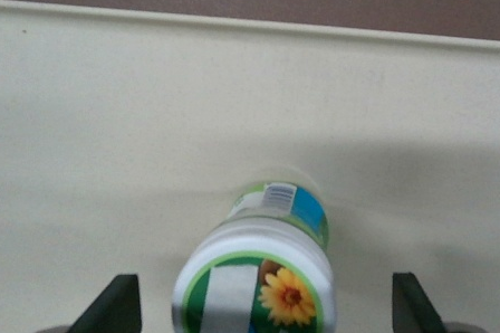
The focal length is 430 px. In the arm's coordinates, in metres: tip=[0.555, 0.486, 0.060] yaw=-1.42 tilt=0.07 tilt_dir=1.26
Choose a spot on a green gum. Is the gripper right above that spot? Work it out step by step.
Green gum: at (256, 306)
Where the gripper would land: (268, 276)
Error right in the image ~ -0.003 m
Error up in the image ~ -0.004 m
Image right, in the arm's axes = (cos(yaw), sin(yaw)) = (cos(-1.42), sin(-1.42)) = (0.150, -0.989)
Image up, in the arm's axes = (-sin(yaw), cos(yaw)) = (0.989, 0.150)
Move = error right * image right + error up * image up = -0.003 * (0.150, -0.989) + (-0.004) * (0.989, 0.150) = (-0.004, 0.002) m
Target = tip + move = (0.555, 0.486) + (-0.004, 0.002) = (0.551, 0.488) m
Distance to move = sqrt((-0.004)**2 + 0.002**2) = 0.004 m
Lined up (within 0.02 m)? 0.004 < 0.02, so yes
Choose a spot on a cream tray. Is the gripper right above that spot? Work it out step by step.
Cream tray: at (67, 117)
Where the gripper would land: (268, 276)
Error right in the image ~ -0.115 m
Error up in the image ~ 0.055 m
Image right, in the arm's axes = (cos(yaw), sin(yaw)) = (cos(-1.42), sin(-1.42)) = (0.150, -0.989)
Image up, in the arm's axes = (-sin(yaw), cos(yaw)) = (0.989, 0.150)
Move = error right * image right + error up * image up = -0.115 * (0.150, -0.989) + 0.055 * (0.989, 0.150) = (0.037, 0.122) m
Target = tip + move = (0.555, 0.486) + (0.037, 0.122) = (0.592, 0.608) m
Distance to move = sqrt(0.037**2 + 0.122**2) = 0.127 m
Lined up (within 0.02 m)? 0.127 >= 0.02, so no
